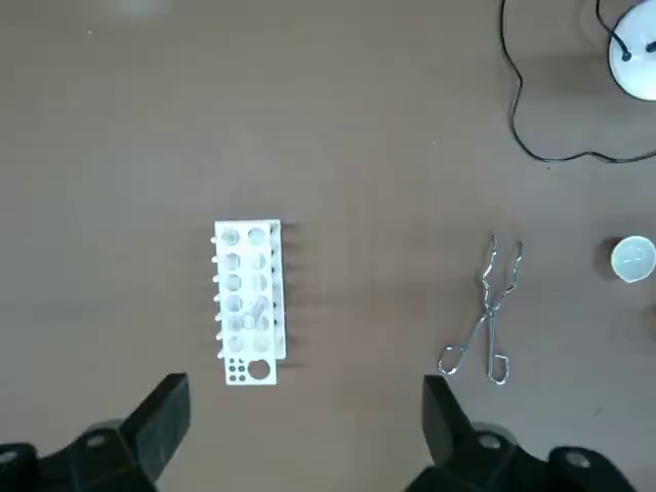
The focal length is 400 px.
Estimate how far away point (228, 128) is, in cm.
59.6
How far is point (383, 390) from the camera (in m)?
0.639
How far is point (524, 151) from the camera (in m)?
0.588
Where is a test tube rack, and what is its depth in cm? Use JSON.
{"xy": [249, 301], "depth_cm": 53.0}
